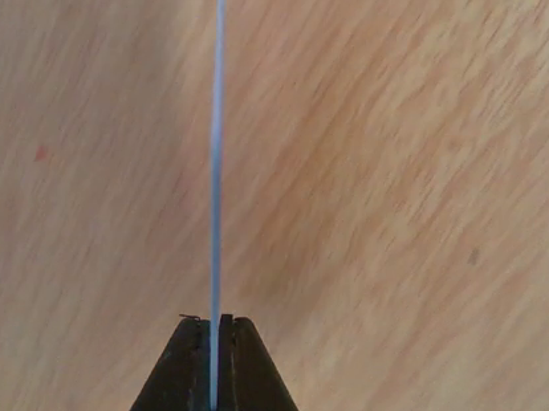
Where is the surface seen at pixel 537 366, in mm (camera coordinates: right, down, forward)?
(55, 33, 119)

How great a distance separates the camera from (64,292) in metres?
0.157

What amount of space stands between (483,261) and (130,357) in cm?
10.1

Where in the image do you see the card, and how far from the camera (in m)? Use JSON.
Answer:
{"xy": [218, 154], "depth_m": 0.125}

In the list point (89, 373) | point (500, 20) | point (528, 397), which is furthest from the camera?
point (89, 373)

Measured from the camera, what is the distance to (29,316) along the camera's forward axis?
0.542 feet

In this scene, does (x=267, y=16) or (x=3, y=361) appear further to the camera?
(x=3, y=361)

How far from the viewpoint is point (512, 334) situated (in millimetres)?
118

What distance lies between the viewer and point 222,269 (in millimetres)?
136

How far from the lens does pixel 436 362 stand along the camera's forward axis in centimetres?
12.6

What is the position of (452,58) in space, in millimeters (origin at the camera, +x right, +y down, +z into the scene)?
(35, -29, 105)

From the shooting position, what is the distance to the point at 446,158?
0.111 m

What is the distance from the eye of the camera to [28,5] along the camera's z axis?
0.433ft

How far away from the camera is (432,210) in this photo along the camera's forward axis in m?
0.116

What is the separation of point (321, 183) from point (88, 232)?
0.071 m

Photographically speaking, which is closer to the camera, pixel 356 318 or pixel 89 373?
pixel 356 318

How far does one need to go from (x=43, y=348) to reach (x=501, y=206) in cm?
14.2
